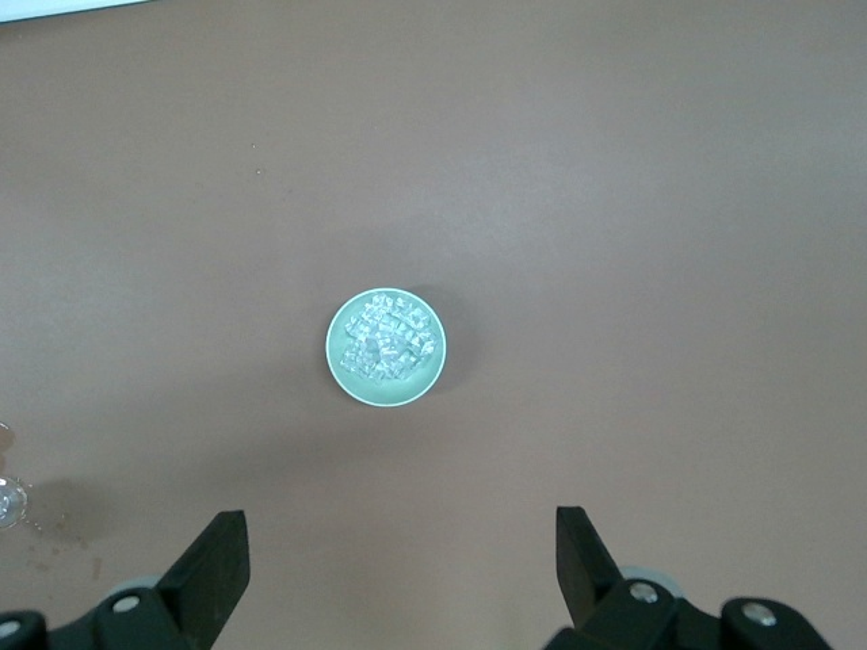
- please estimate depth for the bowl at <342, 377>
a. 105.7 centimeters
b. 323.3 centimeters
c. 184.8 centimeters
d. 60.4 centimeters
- d. 60.4 centimeters
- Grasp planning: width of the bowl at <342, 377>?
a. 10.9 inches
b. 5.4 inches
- b. 5.4 inches
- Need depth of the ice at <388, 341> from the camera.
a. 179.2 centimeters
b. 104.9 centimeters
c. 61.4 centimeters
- c. 61.4 centimeters
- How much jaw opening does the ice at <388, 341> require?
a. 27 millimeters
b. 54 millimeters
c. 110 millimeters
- c. 110 millimeters
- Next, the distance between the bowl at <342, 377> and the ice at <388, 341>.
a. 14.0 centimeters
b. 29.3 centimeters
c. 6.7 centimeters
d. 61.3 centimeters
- c. 6.7 centimeters
